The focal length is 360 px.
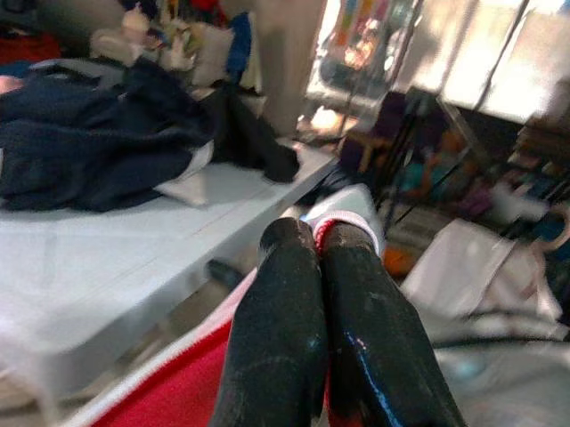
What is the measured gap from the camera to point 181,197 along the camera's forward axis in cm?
47.3

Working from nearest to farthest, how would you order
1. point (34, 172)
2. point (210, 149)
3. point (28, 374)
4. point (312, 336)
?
point (312, 336)
point (28, 374)
point (34, 172)
point (210, 149)

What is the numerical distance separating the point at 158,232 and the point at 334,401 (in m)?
0.378

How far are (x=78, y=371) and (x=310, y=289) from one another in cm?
27.0

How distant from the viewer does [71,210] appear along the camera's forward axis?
40.4 centimetres

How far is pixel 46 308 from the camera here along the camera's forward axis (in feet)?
0.900

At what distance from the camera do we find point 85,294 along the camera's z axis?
11.62 inches

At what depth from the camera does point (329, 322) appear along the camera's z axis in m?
0.064

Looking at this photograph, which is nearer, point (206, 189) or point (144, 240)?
point (144, 240)

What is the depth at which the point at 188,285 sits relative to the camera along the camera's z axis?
1.205ft

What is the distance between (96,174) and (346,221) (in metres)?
0.381

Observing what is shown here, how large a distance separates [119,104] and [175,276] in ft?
0.866

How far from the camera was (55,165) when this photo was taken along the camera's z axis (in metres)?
0.362

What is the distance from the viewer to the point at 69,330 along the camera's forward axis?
0.858 ft

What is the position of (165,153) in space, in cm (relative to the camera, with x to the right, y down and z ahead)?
(-15.5, -7.8, 45.4)

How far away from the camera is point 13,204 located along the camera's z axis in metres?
0.357

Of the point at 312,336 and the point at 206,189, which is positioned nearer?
the point at 312,336

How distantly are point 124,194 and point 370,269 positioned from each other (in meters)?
0.415

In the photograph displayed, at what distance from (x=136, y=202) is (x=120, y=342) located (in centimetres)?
20.6

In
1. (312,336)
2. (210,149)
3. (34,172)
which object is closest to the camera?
(312,336)

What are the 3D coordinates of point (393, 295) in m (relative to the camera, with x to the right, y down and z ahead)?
(0.019, 0.014, 0.063)

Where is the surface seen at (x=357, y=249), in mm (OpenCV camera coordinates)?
(14, 7, 74)

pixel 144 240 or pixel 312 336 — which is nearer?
pixel 312 336
